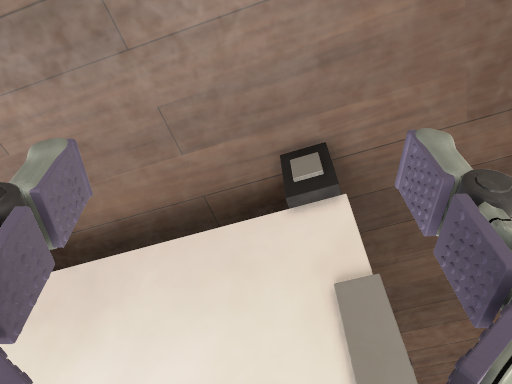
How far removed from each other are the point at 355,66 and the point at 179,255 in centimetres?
57.5

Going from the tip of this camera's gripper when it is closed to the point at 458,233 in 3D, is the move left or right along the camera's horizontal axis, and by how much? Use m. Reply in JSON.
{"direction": "right", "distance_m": 0.056}

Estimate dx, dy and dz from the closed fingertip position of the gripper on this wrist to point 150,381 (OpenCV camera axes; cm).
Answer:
(-17.3, 33.0, 55.1)

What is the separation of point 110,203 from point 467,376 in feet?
3.756

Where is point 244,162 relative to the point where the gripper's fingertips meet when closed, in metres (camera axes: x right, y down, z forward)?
(-0.025, -0.065, 0.918)

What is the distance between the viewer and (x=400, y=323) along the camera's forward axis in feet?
4.916

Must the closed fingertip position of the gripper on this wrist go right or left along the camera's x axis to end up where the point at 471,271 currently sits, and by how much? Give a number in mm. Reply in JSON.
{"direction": "right", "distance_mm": 56}

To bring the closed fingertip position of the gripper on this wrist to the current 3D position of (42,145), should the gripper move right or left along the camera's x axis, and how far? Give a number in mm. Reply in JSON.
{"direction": "left", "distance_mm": 61}

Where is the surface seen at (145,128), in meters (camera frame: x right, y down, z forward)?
(-0.267, -0.153, 0.991)

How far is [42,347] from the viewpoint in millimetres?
832

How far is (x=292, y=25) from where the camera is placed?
85.5cm

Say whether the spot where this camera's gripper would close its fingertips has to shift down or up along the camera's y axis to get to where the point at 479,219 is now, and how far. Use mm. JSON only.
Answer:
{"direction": "down", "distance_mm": 17}

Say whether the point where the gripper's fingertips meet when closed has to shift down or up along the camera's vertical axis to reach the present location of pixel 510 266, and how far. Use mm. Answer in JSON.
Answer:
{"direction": "down", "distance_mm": 26}

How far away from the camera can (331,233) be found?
820 millimetres

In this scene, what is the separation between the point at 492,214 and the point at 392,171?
1.036 metres

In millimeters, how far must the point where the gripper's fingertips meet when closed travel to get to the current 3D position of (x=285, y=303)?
624

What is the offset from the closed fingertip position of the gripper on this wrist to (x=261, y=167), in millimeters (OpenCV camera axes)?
(19, -53, 929)

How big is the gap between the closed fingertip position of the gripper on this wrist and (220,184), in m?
0.963

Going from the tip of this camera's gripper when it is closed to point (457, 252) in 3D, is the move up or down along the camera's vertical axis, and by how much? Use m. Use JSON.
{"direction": "down", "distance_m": 0.026}

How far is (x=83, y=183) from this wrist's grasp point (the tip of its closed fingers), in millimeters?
54
